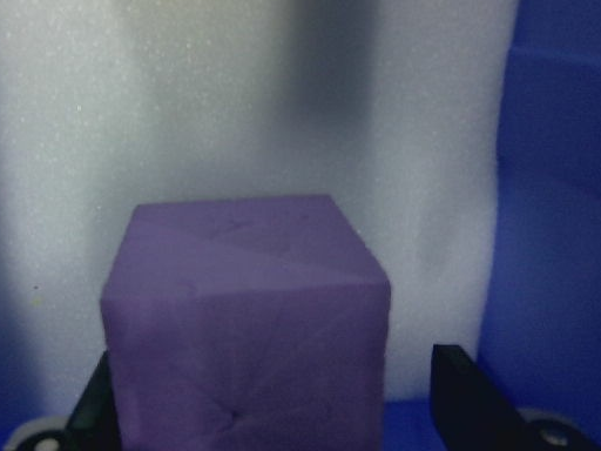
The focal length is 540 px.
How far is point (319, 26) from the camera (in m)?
0.15
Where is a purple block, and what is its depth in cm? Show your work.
Location: (244, 321)
Endpoints: (103, 323), (387, 323)
Apparent size = 387 - 103 = 284 px
Actual size ~ 5.9 cm
Distance = focal length * actual size / apparent size = 540 * 5.9 / 284 = 11.2 cm
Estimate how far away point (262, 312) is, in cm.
11.0
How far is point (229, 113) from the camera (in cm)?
16.1
